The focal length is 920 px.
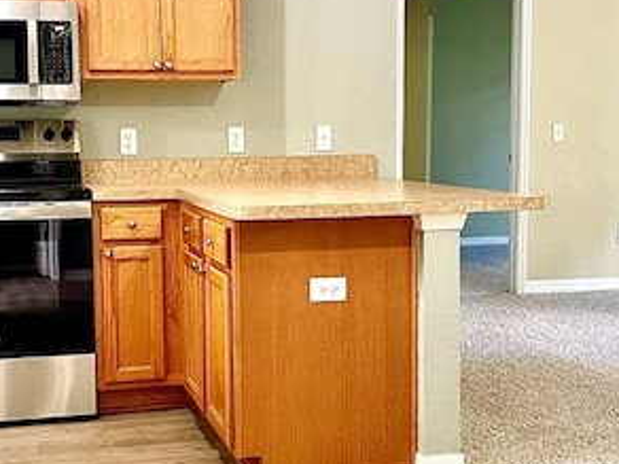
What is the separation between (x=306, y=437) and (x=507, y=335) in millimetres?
2394

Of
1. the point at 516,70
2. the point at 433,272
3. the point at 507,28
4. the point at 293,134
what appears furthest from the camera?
the point at 507,28

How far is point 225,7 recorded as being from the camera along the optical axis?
3841 mm

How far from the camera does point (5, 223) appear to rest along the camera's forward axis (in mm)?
3469

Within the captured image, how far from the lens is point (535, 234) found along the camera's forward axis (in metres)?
6.28

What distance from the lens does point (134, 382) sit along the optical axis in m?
3.74

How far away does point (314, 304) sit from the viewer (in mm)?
2937

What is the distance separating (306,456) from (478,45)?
644 centimetres

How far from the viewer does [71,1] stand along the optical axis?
3650mm

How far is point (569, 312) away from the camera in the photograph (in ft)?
18.8

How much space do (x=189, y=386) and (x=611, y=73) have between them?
4029mm

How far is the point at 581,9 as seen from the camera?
6.20 m

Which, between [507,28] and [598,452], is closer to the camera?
[598,452]

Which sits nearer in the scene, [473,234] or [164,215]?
[164,215]

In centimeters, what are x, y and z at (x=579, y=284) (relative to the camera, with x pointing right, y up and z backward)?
(183, -36, -641)

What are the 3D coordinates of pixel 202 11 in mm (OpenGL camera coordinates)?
(-449, 920, -3823)

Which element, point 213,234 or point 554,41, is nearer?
point 213,234

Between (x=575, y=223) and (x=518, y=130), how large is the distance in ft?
2.53

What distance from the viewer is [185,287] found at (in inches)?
143

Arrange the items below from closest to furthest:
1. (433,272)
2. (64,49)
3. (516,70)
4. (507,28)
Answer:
(433,272) < (64,49) < (516,70) < (507,28)

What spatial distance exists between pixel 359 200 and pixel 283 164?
1.47 m

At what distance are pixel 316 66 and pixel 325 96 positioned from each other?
14 centimetres

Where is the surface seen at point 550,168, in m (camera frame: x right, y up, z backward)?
(1.59, 0.42, -6.24)
